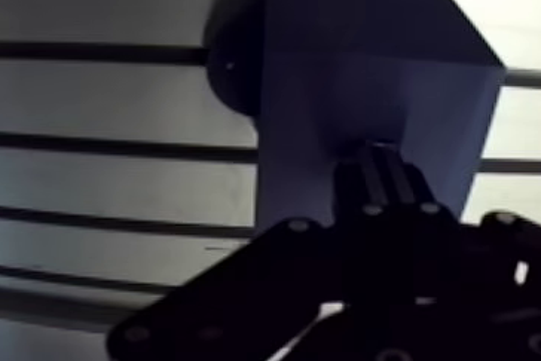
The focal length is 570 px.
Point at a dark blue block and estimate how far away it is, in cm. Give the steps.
Position in the image: (382, 66)
Edge pixels: (260, 104), (492, 110)
Size in pixels = √((492 − 260)² + (110 − 104)²) = 232 px
Real size ≈ 7.3 cm
Depth = focal length × real size ÷ size in pixels = 570 × 7.3 ÷ 232 = 17.9 cm
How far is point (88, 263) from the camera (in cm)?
30.7
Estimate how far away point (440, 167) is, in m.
0.181
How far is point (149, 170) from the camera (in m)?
0.272
